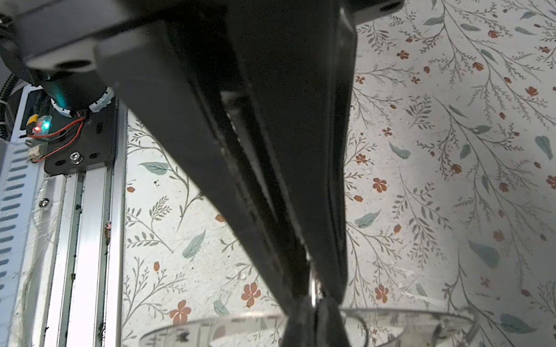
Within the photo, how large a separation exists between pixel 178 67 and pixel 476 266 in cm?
36.7

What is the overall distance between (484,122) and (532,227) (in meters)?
0.13

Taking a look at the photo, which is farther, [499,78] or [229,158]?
[499,78]

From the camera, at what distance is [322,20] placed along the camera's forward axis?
0.07 m

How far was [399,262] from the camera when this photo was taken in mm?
357

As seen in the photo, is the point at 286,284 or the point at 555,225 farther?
the point at 555,225

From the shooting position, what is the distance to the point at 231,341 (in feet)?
1.12

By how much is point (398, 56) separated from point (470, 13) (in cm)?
15.5

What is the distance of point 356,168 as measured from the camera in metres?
0.40

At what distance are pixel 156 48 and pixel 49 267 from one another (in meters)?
0.38

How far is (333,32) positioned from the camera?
66mm

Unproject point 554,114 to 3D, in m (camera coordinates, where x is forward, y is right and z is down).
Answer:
(0.415, 0.355, -0.070)

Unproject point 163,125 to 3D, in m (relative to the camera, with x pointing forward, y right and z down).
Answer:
(0.080, -0.025, -0.010)

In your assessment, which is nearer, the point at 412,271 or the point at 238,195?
the point at 238,195

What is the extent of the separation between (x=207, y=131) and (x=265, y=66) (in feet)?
0.06

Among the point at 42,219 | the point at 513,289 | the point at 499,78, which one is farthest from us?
the point at 499,78

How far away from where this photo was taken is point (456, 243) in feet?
1.18

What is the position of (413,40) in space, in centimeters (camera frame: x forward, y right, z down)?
(48.4, 19.9, -18.3)

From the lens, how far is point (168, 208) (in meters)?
0.40

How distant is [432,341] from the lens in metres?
0.32

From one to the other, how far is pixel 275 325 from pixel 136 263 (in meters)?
0.15

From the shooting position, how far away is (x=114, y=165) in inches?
16.92

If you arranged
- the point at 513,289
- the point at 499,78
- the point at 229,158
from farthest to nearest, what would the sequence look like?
1. the point at 499,78
2. the point at 513,289
3. the point at 229,158
